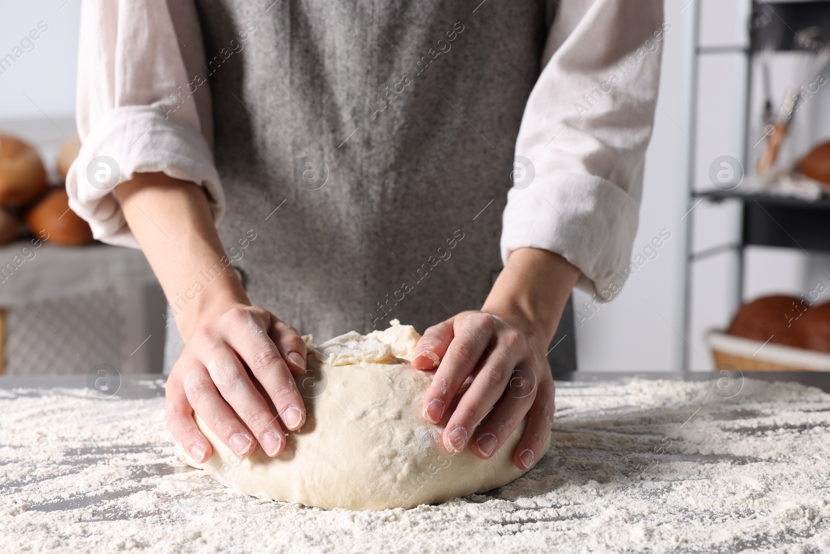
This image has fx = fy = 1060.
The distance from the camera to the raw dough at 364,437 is 73.0 cm.
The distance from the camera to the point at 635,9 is 92.1 cm.
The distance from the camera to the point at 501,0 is 94.5 cm.
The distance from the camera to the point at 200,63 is 98.0 cm.
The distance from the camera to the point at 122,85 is 90.1 cm.
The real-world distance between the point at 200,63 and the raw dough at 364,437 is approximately 42.9 cm.
